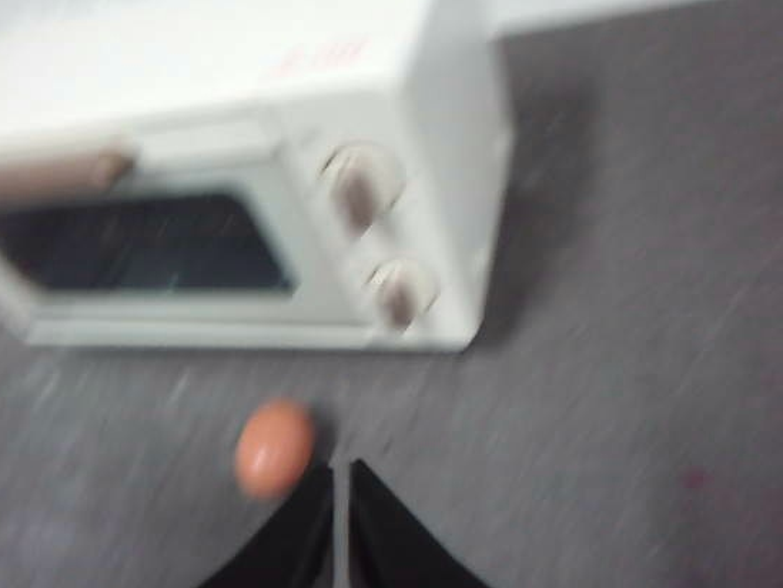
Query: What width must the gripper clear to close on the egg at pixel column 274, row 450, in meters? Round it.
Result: It measures about 0.04 m.
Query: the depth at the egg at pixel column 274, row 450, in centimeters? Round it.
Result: 36 cm.
